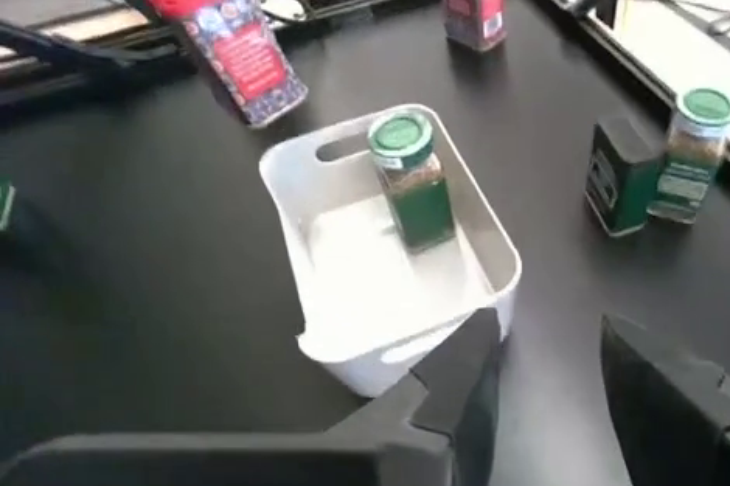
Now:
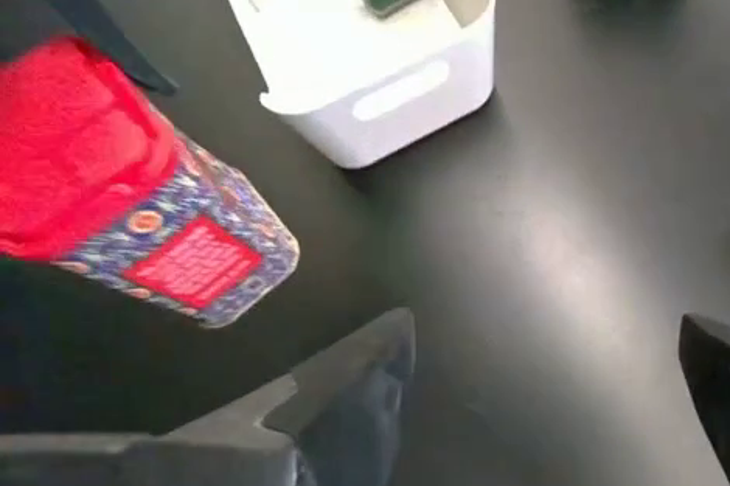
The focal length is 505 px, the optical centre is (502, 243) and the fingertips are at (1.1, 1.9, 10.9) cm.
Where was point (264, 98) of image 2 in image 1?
[301, 339]
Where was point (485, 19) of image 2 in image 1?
[511, 285]
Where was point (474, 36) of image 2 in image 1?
[499, 299]
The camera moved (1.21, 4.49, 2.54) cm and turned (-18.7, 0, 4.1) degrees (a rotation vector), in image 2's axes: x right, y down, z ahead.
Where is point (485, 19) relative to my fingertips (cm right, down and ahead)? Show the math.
In image 1: (511, 285)
Lens distortion: small
Corrected for the turn = (511, 285) rotated by (18.7, 0, -4.1) degrees = (508, 117)
Parallax in y = 117 - 19 = 98 px
Pixels from centre = 117 - 243 = -126 px
Depth = (focal length × move down - pixels from centre × move ahead) / parallax = (505 × 4.49 - (-126) × 2.54) / 98 = (2267.45 - (-320.04)) / 98 = 2587.49 / 98 = 26.4 cm
Right of the camera = (x - centre x) × depth / focal length = (485 - 502) × 26.4 / 505 = -0.9 cm
Down from the camera = (y - centre y) × depth / focal length = (19 - 243) × 26.4 / 505 = -11.7 cm
Offset = (right, down, depth) - fingertips = (-0.9, -11.7, 26.4) - (1.1, 1.9, 10.9) = (-2.0, -13.6, 15.5) cm
Is that point where the fingertips would close? no
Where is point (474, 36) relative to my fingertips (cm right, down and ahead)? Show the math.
In image 1: (499, 299)
Lens distortion: small
Corrected for the turn = (499, 299) rotated by (18.7, 0, -4.1) degrees = (497, 132)
Parallax in y = 132 - 36 = 96 px
Pixels from centre = 132 - 243 = -111 px
Depth = (focal length × move down - pixels from centre × move ahead) / parallax = (505 × 4.49 - (-111) × 2.54) / 96 = (2267.45 - (-281.94)) / 96 = 2549.39 / 96 = 26.6 cm
Right of the camera = (x - centre x) × depth / focal length = (474 - 502) × 26.6 / 505 = -1.5 cm
Down from the camera = (y - centre y) × depth / focal length = (36 - 243) × 26.6 / 505 = -10.9 cm
Offset = (right, down, depth) - fingertips = (-1.5, -10.9, 26.6) - (1.1, 1.9, 10.9) = (-2.6, -12.8, 15.7) cm
Is that point where the fingertips would close? no
